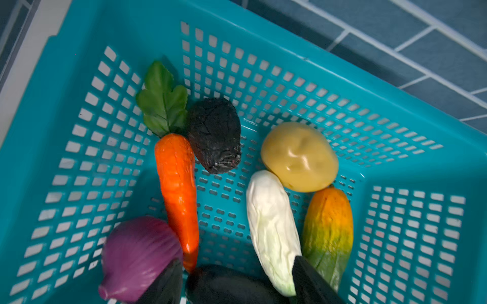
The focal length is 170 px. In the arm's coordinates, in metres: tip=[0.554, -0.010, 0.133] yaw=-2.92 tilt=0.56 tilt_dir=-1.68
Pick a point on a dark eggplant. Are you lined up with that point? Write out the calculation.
Dark eggplant: at (228, 285)
Where the gripper would land: (216, 216)
Offset right in the image ≈ 0.011 m
Offset up in the image ≈ -0.062 m
Image right, in the arm's axes = (cos(yaw), sin(yaw)) = (cos(-2.92), sin(-2.92)) = (-0.976, -0.220)
Image up, in the arm's axes = (-sin(yaw), cos(yaw)) = (0.220, -0.976)
Move = offset right * image right + offset up * image up = 0.011 * (-0.976, -0.220) + (-0.062) * (0.220, -0.976) = (-0.024, 0.058) m
New position = tip + move = (0.554, -0.010) + (-0.024, 0.058) = (0.530, 0.048) m
Distance to move = sqrt((-0.024)^2 + 0.058^2) = 0.063 m
Lined up (within 0.02 m)? 0.063 >= 0.02, so no
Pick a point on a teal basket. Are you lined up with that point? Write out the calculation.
Teal basket: at (395, 105)
Where the gripper would land: (216, 216)
Offset right in the image ≈ 0.132 m
Offset up in the image ≈ 0.097 m
Image right, in the arm's axes = (cos(yaw), sin(yaw)) = (cos(-2.92), sin(-2.92)) = (-0.976, -0.220)
Image up, in the arm's axes = (-sin(yaw), cos(yaw)) = (0.220, -0.976)
Move = offset right * image right + offset up * image up = 0.132 * (-0.976, -0.220) + 0.097 * (0.220, -0.976) = (-0.107, -0.124) m
New position = tip + move = (0.554, -0.010) + (-0.107, -0.124) = (0.447, -0.134) m
Distance to move = sqrt((-0.107)^2 + (-0.124)^2) = 0.164 m
Lined up (within 0.02 m)? 0.164 >= 0.02, so no
